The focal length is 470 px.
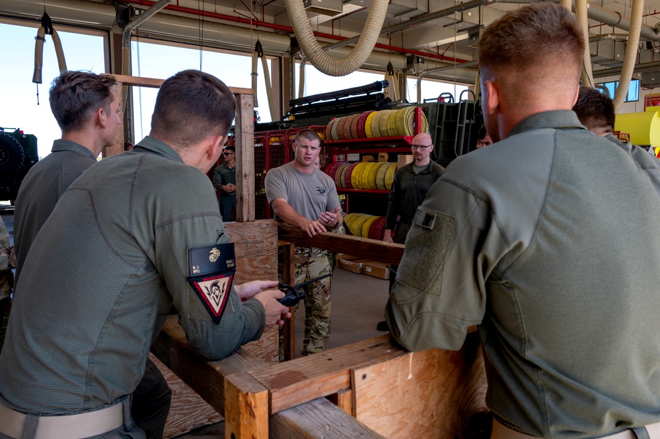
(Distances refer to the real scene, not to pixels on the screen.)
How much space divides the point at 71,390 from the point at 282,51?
422 inches

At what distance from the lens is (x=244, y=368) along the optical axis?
116 centimetres

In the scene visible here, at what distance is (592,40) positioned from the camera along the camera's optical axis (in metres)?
10.6

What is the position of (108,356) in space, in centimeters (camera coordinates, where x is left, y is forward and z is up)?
(57, 121, -35)

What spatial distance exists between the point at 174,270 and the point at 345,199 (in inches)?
293

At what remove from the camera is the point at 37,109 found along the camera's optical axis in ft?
28.2

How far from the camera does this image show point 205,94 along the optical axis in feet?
4.58

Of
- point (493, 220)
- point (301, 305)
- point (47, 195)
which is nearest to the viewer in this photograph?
point (493, 220)

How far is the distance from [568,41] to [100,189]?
46.9 inches

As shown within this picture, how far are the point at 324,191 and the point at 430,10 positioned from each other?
22.7ft

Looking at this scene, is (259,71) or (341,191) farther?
(259,71)

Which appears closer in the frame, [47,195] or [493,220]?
[493,220]

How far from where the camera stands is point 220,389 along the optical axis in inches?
44.6

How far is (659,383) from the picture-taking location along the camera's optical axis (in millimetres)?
998

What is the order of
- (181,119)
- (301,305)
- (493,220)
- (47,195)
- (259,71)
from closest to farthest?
1. (493,220)
2. (181,119)
3. (47,195)
4. (301,305)
5. (259,71)

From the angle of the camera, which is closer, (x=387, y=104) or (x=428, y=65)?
(x=387, y=104)

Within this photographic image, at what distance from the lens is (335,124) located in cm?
829

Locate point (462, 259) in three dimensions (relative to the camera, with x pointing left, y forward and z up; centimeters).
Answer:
(-27, 97, -8)

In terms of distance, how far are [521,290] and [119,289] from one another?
0.95 meters

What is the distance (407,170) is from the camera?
5.22 metres

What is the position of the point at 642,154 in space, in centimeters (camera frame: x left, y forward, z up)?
(-122, 183, 25)

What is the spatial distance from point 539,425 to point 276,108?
39.4 feet

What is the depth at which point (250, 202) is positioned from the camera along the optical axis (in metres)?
3.06
